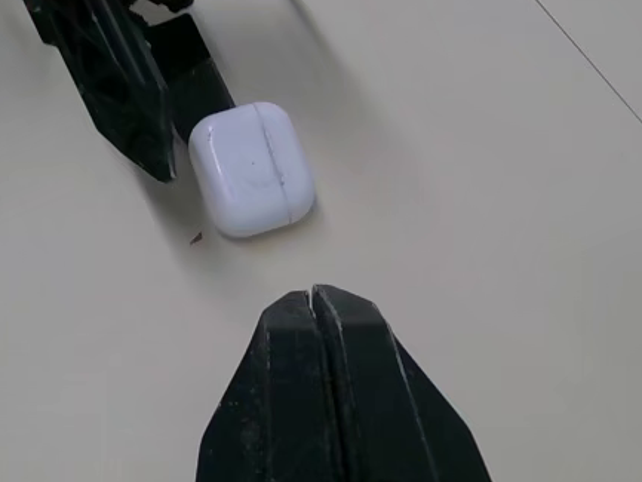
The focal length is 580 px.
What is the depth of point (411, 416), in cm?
6.6
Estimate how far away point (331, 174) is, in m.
0.254
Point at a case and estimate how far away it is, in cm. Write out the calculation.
Position in the image: (251, 166)
Edges: (232, 109), (272, 230)
Apparent size = √((272 - 232)² + (230 - 109)²) = 127 px
True size ≈ 5.3 cm
Distance from the camera = focal length × true size / apparent size = 580 × 5.3 / 127 = 24.2 cm
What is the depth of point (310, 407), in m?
0.066
